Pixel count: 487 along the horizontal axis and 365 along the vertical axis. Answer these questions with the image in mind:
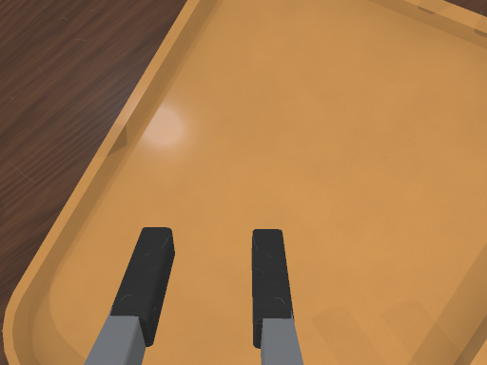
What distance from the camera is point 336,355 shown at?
0.174 metres

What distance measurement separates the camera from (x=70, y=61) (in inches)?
9.36

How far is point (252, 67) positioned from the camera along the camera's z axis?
0.663 ft

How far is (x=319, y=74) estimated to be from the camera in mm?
192

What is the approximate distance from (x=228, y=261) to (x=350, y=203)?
75 millimetres

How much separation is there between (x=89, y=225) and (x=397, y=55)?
0.689 feet

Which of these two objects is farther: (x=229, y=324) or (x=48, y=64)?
(x=48, y=64)

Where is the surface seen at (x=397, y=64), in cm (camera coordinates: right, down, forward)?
(8.4, -6.4, 18.3)

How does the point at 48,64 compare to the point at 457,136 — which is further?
the point at 48,64

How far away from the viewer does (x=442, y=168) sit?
0.564 feet

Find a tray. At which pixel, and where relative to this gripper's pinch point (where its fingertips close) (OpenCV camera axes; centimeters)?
(299, 158), offset (4.2, -3.5, 7.2)

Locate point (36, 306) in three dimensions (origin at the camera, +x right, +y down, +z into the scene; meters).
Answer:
(-0.135, 0.081, 0.219)

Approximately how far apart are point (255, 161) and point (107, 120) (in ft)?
0.350

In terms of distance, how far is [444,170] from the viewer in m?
0.172

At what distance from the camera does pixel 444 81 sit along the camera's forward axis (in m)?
0.176

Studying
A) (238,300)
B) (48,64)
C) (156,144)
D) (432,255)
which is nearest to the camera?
(432,255)

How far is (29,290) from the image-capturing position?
0.212m

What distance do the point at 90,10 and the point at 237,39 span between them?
0.115 m
